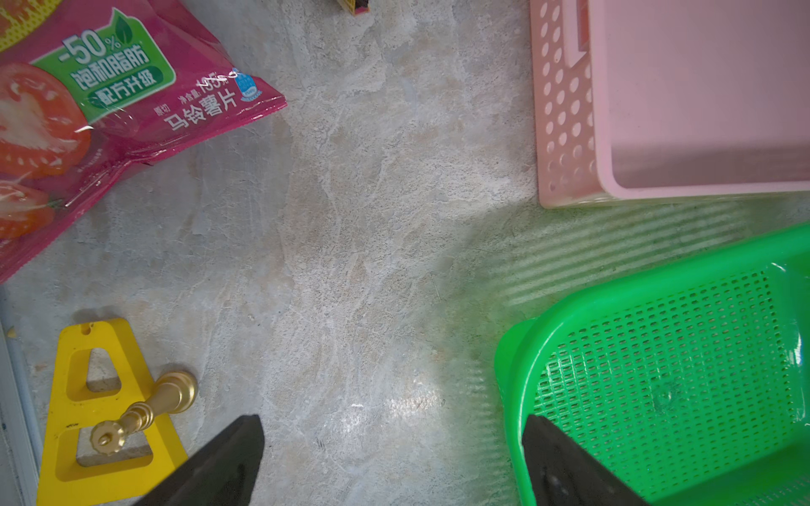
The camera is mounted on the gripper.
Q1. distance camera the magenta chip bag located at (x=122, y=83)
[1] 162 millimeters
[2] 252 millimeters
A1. [1] 162 millimeters

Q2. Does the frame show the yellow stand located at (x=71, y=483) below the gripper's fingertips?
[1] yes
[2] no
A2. [1] yes

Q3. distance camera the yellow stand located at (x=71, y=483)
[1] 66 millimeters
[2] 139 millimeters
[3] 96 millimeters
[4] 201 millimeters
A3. [4] 201 millimeters

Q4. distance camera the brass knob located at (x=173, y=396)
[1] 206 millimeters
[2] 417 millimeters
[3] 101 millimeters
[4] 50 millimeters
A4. [1] 206 millimeters

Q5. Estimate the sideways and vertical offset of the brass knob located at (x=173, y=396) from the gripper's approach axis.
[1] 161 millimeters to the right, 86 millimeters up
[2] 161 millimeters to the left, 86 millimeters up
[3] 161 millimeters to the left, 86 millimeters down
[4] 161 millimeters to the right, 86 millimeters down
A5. [3] 161 millimeters to the left, 86 millimeters down

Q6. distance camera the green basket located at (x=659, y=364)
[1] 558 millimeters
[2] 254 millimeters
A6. [2] 254 millimeters

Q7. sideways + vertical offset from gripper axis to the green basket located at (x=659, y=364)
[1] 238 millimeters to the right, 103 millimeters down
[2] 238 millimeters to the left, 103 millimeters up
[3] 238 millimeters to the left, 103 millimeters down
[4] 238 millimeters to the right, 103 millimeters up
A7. [1] 238 millimeters to the right, 103 millimeters down

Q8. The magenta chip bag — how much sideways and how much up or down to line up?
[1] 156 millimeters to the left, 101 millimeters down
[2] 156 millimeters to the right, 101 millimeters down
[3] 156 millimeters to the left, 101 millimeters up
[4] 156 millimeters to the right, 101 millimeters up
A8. [3] 156 millimeters to the left, 101 millimeters up

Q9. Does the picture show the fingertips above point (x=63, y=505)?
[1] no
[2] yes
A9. [2] yes

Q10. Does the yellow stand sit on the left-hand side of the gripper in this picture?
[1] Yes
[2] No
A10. [1] Yes

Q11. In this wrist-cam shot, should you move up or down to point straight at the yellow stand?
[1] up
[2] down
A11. [2] down

